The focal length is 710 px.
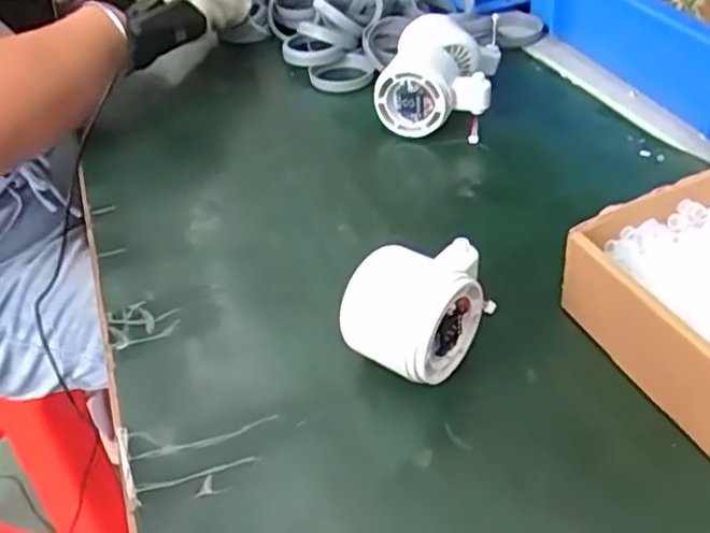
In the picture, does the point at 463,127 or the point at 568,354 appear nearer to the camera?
the point at 568,354

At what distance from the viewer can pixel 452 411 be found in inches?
13.77

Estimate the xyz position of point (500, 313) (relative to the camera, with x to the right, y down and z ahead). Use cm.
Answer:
(8.1, 2.6, 39.8)

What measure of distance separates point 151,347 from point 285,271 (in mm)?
94

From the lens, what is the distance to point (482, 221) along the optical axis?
0.466 meters

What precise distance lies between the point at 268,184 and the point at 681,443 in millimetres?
328

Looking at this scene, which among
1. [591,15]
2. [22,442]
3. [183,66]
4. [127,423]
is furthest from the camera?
[22,442]

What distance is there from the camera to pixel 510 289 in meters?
0.412

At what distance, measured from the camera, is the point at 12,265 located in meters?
0.712

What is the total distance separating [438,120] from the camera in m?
0.547

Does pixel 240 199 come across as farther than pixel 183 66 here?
No

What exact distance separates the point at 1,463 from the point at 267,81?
804 millimetres

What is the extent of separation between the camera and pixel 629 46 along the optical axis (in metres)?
0.634

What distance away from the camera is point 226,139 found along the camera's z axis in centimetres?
61.0

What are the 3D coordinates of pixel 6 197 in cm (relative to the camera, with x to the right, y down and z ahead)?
(-34.0, -6.8, 69.8)

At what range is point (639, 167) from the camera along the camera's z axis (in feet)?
1.656

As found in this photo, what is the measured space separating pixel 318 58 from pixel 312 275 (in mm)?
290

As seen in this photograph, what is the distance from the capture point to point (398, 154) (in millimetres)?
561

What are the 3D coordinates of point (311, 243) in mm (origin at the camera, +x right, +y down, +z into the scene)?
(-28, -15, 463)

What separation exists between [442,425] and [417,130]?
27.8 centimetres

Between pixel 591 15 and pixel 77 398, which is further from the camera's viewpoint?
pixel 77 398

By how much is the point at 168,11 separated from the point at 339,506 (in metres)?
0.448

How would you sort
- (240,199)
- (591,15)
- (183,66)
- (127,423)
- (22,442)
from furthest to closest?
(22,442)
(183,66)
(591,15)
(240,199)
(127,423)
